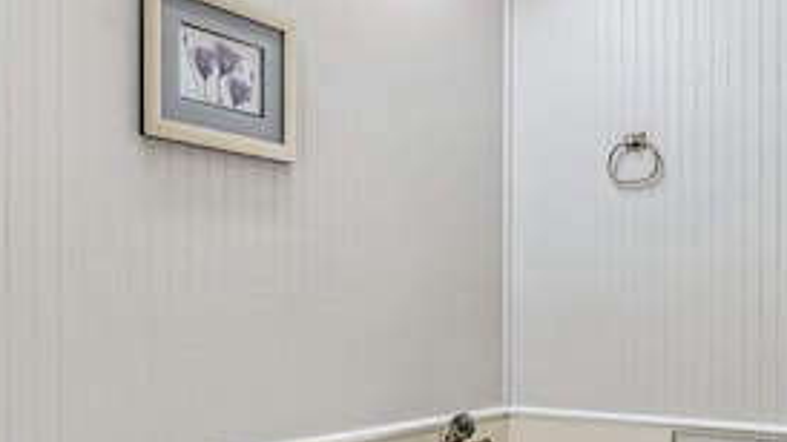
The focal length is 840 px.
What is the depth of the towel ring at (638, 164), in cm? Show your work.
Endpoints: (604, 163), (664, 163)
Physical span ~ 15.7 cm
Apparent span = 664 - 604 = 60 px
Depth = focal length * physical span / apparent span = 840 * 15.7 / 60 = 219.8 cm
